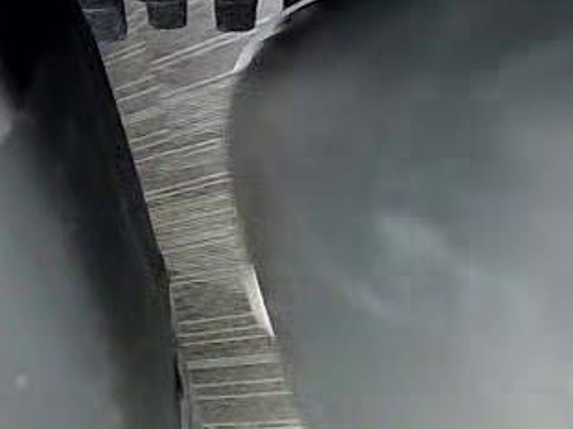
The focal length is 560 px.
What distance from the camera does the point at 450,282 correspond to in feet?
0.229

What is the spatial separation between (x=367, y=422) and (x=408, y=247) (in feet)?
0.076

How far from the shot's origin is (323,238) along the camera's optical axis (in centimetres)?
7.8

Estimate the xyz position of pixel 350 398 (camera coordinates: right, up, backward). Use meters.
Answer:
(0.008, -0.023, -0.078)

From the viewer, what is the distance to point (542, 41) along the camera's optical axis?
6.5 cm

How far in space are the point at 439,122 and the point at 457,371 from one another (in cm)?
2.9

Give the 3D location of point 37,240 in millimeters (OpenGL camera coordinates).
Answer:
(-28, -3, -59)

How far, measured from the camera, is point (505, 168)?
0.067m

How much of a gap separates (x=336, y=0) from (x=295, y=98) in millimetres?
16

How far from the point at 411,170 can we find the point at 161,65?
0.673m

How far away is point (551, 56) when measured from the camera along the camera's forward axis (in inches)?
2.53

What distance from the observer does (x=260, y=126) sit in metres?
0.084

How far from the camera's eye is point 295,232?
0.264 feet

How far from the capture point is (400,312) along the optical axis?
0.240 feet

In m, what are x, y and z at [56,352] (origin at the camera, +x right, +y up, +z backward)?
(-0.028, -0.017, -0.067)

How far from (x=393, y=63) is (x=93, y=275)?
4.6 cm

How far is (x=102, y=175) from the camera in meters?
0.068
